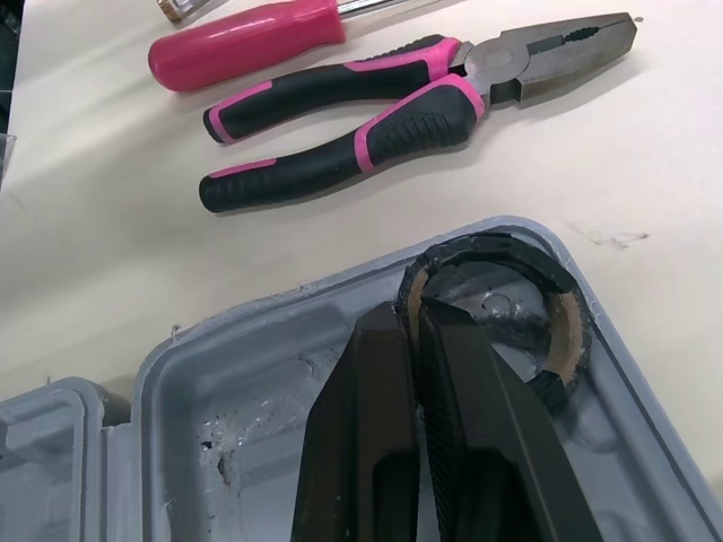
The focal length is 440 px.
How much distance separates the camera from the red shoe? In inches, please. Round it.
Not visible
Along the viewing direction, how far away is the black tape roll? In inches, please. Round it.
4 in
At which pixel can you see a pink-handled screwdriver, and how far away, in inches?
(243, 41), 7 in
